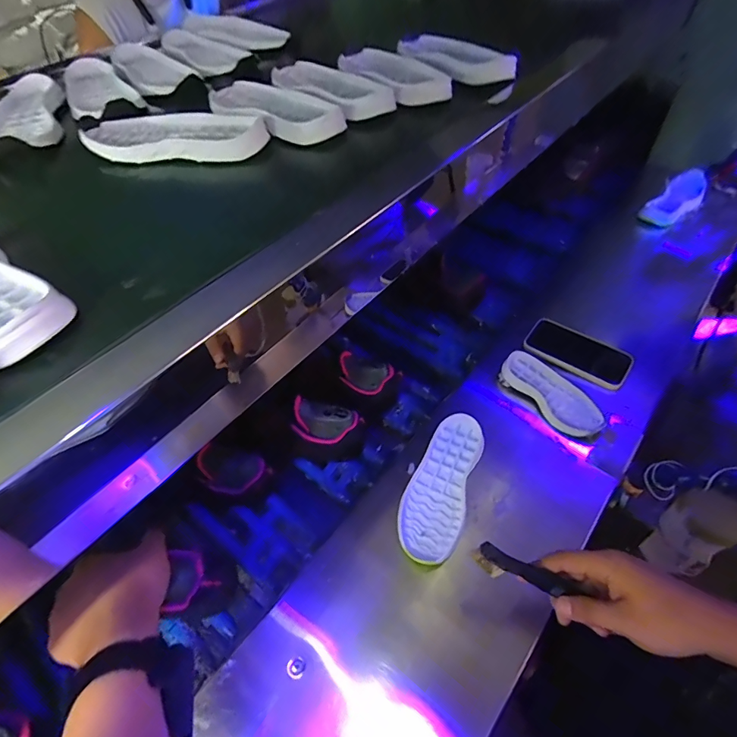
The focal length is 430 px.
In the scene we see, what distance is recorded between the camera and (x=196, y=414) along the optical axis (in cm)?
69.8

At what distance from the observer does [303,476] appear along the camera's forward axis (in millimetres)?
629

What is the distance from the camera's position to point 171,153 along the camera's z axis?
1.481ft

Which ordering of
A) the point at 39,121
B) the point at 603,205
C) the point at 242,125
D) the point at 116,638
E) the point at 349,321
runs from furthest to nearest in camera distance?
the point at 603,205 → the point at 349,321 → the point at 39,121 → the point at 242,125 → the point at 116,638

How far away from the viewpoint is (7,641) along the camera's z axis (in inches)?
20.27

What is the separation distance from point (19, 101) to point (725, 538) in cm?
107.3

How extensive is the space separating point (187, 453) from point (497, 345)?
0.573 m

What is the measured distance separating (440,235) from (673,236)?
0.543 m

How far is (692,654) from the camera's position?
34.8 centimetres

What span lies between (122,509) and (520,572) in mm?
525

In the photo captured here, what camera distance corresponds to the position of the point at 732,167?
1.914 feet

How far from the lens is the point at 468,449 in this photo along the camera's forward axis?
22.80 inches

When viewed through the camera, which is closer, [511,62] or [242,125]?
[242,125]

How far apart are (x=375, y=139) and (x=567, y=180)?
2.262ft

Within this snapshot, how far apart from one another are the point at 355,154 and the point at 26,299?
0.362m

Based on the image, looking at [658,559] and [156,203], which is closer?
[156,203]

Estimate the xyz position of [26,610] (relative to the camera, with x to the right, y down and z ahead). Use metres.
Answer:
(-0.421, 0.298, 0.527)

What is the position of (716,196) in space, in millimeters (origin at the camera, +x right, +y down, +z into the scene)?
(678, -334, 832)

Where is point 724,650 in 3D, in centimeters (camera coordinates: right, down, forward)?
(28.6, 22.6, 34.4)

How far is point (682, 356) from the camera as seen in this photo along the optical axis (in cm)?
92.9

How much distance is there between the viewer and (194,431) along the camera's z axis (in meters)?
0.680

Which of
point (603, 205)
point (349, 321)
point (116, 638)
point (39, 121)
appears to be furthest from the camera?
point (603, 205)

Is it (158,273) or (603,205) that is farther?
(603,205)
